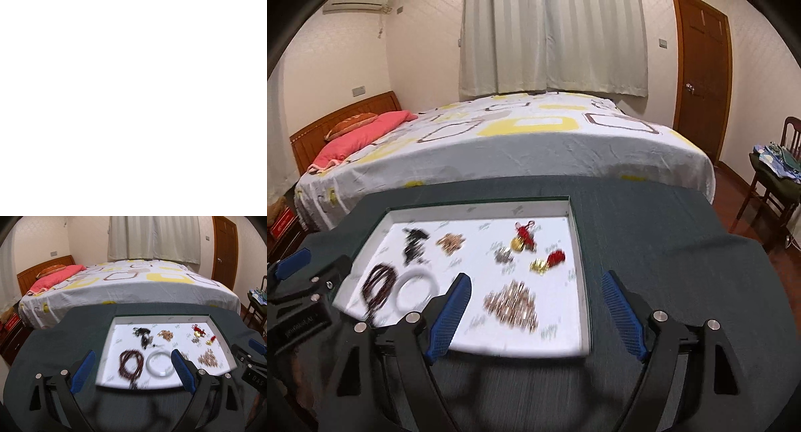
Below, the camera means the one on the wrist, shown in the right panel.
I need to know if the dark cloth @ (x=667, y=233) is closer than 50 centimetres to the camera. True or false?
true

Estimate the real-world distance between the dark cloth @ (x=667, y=233) and the point at (x=500, y=206). (in cm) Number only.
25.9

Check whether the point at (x=676, y=133) lies at a greater depth than the point at (x=570, y=63). True or false?
false

farther from camera: the point at (x=608, y=113) or the point at (x=693, y=213)?
point at (x=608, y=113)

Distance of the point at (x=582, y=214) from the lens? (in cm) Number only.
32.1

Depth comparison between the point at (x=393, y=140) and the point at (x=500, y=206): which is farther?
point at (x=393, y=140)

What is the direct line distance between the point at (x=582, y=214) and the point at (x=676, y=133)? (in cm) Number only.
51.4

